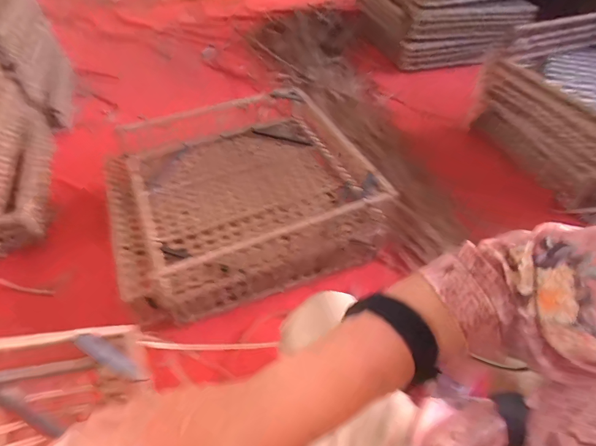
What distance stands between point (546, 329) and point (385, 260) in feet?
3.405

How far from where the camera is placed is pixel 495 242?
318mm

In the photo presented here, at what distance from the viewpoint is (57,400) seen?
2.221 feet

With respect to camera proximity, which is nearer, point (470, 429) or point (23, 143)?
point (470, 429)

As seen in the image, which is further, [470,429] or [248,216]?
[248,216]

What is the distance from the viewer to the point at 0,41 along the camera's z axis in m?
1.484

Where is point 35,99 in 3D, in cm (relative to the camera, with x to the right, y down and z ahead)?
(-113.4, -53.4, 166.9)

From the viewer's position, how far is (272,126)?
1.545 m

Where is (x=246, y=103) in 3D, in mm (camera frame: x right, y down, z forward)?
(-223, -515, 1657)

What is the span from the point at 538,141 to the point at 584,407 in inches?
69.87

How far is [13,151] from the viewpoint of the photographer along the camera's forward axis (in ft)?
4.554

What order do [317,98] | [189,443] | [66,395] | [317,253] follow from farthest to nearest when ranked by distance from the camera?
1. [317,98]
2. [317,253]
3. [66,395]
4. [189,443]

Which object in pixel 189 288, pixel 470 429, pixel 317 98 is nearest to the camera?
pixel 470 429

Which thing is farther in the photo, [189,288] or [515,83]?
[515,83]

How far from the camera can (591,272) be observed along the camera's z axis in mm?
239

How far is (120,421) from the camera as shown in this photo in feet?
0.811

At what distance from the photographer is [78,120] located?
1.865 m

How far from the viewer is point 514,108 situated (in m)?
2.212

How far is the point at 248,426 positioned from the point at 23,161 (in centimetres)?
155.4

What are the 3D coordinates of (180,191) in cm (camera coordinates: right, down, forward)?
(-39.2, -10.5, 128.7)

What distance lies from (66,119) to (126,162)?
772 millimetres

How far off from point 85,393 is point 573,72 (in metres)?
2.756

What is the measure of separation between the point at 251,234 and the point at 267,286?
164 millimetres
